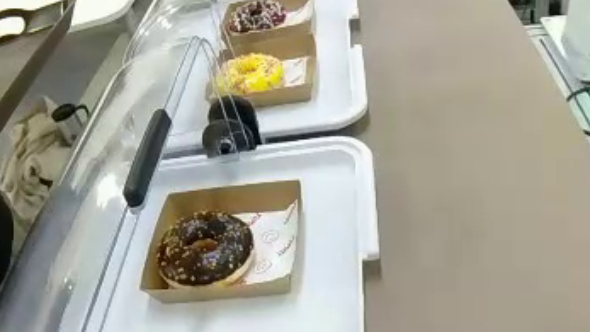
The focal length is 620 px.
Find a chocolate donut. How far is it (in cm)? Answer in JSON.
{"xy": [208, 247], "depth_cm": 57.3}
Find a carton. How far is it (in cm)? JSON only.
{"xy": [267, 196], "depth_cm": 62.1}
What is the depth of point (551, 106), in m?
0.665
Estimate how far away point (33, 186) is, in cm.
166.9
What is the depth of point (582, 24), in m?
0.925
